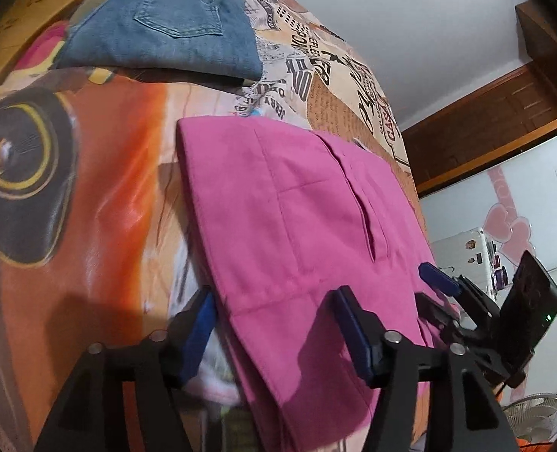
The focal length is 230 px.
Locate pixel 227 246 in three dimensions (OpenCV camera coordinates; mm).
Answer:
(-24, 9, 107)

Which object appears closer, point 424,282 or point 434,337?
point 434,337

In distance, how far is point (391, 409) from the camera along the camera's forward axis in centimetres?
4.1

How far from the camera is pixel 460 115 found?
4.996ft

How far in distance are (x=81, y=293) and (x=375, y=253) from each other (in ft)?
0.602

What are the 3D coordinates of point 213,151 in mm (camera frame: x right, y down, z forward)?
(-36, -42, 122)

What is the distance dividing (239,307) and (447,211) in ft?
4.955

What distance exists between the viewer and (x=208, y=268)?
10.4cm

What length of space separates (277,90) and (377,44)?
1.724 meters

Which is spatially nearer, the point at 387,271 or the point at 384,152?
the point at 387,271

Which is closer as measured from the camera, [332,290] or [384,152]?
[332,290]

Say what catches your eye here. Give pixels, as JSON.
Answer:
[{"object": "folded blue denim garment", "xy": [162, 28]}]

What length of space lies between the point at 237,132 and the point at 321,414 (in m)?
0.159

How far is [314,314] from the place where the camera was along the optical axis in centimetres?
10.7

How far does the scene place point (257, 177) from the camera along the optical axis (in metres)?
0.125

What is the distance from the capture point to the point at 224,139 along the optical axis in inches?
4.99

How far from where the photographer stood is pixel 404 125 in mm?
2072

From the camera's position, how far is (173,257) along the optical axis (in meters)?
0.110
